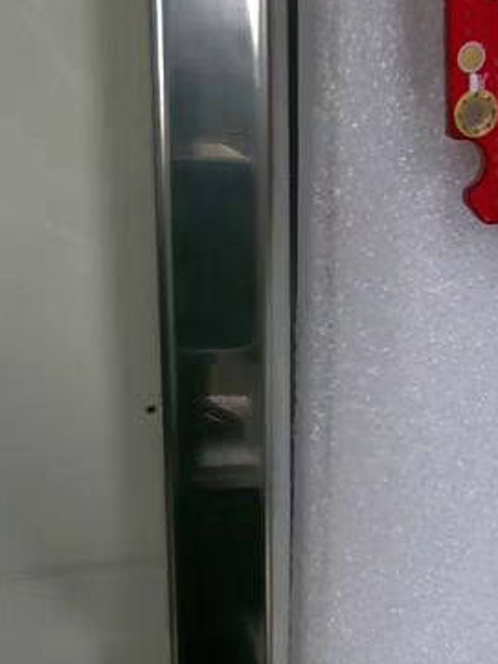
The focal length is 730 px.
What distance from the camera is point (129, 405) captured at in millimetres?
112

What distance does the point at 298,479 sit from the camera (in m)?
0.113

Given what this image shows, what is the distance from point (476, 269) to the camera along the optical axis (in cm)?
11.2

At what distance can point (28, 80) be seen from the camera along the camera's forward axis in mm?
103

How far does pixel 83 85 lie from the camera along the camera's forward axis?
0.104 metres

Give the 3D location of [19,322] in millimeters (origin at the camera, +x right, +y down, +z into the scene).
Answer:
(-34, -1, 108)

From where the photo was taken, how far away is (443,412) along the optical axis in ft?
0.379

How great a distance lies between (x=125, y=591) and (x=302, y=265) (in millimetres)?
60

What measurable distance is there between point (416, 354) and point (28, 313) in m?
0.059

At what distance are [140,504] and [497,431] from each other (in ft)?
0.192

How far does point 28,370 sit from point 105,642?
0.048 m

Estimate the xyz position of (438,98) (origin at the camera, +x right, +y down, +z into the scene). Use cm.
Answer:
(2.7, -3.4, 10.7)

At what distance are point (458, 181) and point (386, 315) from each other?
0.022 metres

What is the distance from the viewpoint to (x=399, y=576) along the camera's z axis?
0.119 metres

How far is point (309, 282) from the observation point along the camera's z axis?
0.358ft

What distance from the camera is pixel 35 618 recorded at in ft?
0.383

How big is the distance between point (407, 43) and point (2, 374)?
7.7 centimetres

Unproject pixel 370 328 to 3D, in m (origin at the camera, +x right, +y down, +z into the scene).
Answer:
(0.018, 0.000, 0.112)
